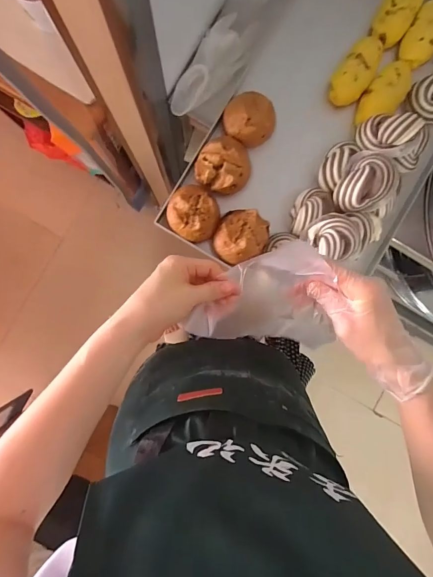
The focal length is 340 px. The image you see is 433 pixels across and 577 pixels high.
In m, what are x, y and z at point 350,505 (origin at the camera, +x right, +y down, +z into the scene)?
(0.105, 0.170, 0.272)

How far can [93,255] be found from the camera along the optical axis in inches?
54.19

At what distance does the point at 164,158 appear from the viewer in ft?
2.521

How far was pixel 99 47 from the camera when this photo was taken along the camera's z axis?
45.6 cm

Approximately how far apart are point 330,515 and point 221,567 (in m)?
0.092

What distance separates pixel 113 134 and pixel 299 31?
1.492 ft

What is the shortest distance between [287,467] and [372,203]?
0.424 meters

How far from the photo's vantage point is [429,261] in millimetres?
605

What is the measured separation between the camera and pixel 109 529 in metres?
0.229

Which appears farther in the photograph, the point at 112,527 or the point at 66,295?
the point at 66,295

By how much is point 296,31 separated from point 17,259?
1.226 meters

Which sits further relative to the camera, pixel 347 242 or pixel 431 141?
pixel 431 141

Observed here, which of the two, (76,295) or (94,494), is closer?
(94,494)

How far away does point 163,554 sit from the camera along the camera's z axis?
221 mm

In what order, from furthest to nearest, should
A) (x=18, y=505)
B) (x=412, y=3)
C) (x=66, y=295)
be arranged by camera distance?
(x=66, y=295) → (x=412, y=3) → (x=18, y=505)

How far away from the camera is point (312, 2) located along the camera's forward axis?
1.967 ft

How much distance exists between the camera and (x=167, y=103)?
1.918 feet

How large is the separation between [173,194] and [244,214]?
117mm

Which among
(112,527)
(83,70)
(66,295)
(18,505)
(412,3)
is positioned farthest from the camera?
(66,295)

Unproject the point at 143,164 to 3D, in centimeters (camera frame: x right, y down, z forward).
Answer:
(-18.7, -32.0, 87.9)

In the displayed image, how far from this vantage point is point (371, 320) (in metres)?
0.317

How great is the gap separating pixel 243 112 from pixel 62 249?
1.064 meters

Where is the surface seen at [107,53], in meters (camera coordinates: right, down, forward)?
(-0.152, -0.328, 0.471)
